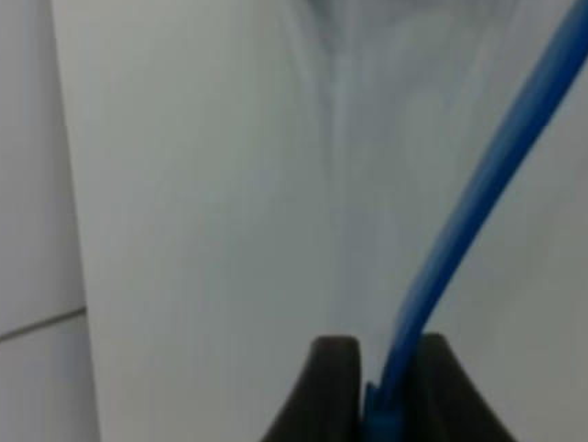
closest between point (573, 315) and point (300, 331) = point (573, 315)
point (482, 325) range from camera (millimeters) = 247
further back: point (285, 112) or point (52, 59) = point (52, 59)
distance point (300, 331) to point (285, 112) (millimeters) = 74
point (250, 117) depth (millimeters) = 278
